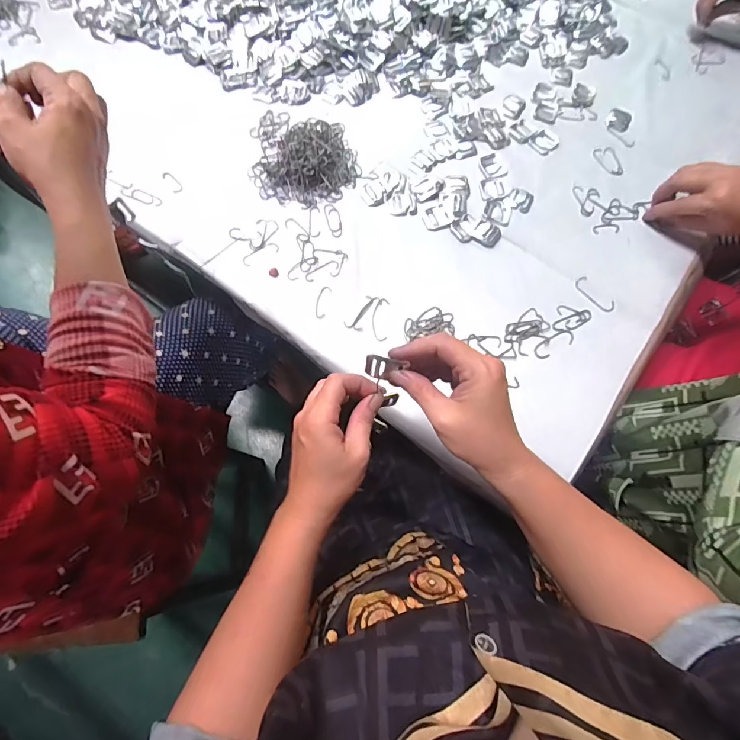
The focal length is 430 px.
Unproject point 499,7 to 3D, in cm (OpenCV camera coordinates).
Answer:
(20.0, -55.6, 65.4)

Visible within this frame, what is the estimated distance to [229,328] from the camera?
59.3 cm

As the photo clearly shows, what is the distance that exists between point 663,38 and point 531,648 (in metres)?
0.857

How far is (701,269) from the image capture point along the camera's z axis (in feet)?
1.711

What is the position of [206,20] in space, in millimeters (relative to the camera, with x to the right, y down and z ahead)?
(-236, -503, 612)

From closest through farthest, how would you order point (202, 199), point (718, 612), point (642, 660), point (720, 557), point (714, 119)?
point (642, 660) → point (718, 612) → point (720, 557) → point (202, 199) → point (714, 119)

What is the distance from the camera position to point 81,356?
0.313m

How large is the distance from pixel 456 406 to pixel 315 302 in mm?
242

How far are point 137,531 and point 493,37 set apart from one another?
82.9cm

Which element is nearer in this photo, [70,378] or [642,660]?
[642,660]

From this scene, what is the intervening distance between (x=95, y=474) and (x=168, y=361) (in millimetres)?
263

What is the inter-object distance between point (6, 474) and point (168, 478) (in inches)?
11.71

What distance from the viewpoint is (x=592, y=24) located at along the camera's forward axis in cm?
65.3

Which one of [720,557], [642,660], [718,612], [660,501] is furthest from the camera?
[660,501]

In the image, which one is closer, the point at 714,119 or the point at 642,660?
the point at 642,660

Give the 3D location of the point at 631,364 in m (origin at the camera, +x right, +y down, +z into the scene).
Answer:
(0.285, -0.005, 0.464)

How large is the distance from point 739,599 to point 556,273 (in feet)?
1.144

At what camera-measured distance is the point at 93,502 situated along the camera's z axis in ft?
0.947

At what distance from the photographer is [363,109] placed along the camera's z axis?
58.9cm

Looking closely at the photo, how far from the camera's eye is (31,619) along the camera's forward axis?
38.8 centimetres

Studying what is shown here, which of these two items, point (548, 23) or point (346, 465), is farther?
point (548, 23)

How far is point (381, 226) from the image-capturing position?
524 mm

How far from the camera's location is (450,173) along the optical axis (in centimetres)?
55.4
